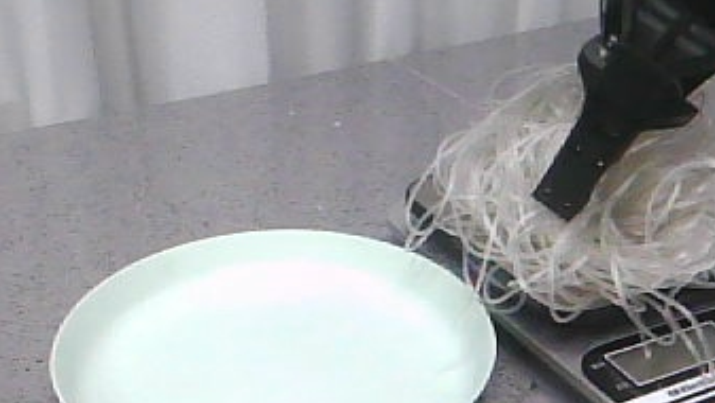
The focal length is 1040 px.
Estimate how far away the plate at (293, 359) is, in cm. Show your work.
Real span ≈ 18.4 cm
Edge pixels: (58, 331), (483, 390)
Span in the image = √((483 − 58)² + (390 − 331)²) = 429 px
Distance = focal length × real span ÷ span in the image = 1040 × 18.4 ÷ 429 = 44.6 cm
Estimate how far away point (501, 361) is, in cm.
44.4
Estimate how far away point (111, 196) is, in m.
0.61
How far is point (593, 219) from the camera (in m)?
0.42
